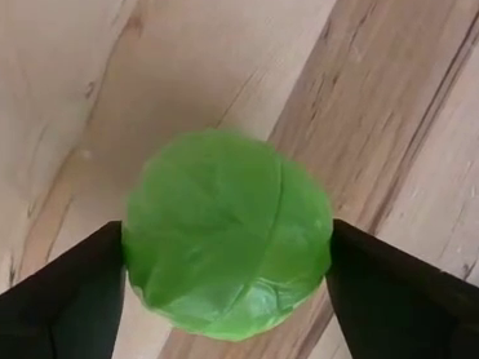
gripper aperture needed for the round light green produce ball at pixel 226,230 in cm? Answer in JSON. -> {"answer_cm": 4.6}
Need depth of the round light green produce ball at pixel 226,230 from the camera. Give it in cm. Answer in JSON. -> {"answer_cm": 8.7}
